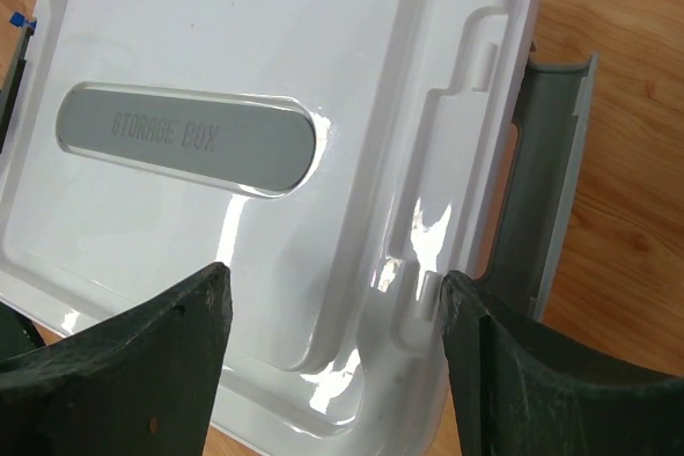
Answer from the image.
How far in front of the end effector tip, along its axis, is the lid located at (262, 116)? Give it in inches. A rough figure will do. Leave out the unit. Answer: 3
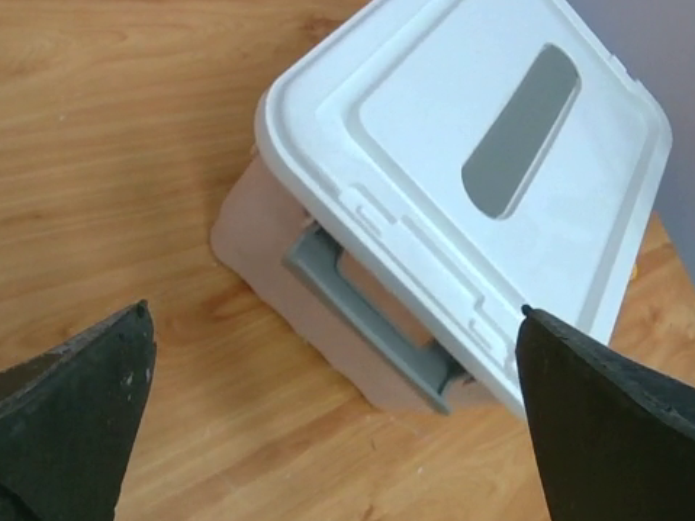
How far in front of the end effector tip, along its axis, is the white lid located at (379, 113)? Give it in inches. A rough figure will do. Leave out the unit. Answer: 6
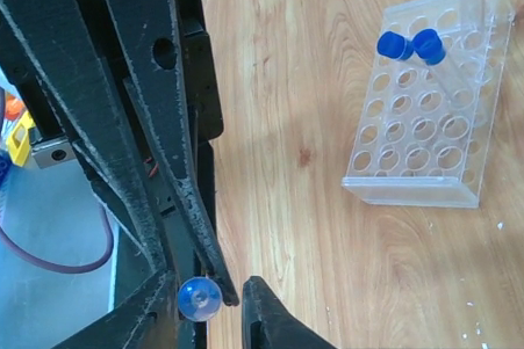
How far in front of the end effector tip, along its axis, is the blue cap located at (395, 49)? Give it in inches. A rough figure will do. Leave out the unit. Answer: 6
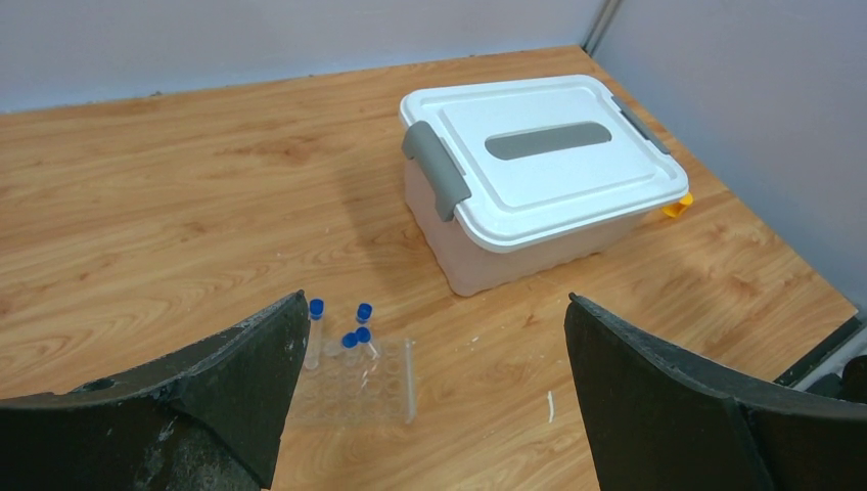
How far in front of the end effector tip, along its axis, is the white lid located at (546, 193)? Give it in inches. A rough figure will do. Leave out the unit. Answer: 9
